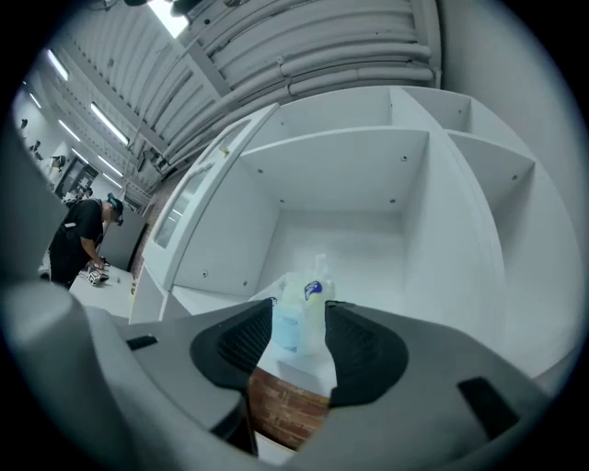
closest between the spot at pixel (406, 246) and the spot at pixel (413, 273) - The spot at pixel (413, 273).
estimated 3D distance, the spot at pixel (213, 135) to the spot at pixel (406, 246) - 183 cm.
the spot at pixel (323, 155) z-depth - 25 cm.
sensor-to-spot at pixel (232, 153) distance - 28 cm.
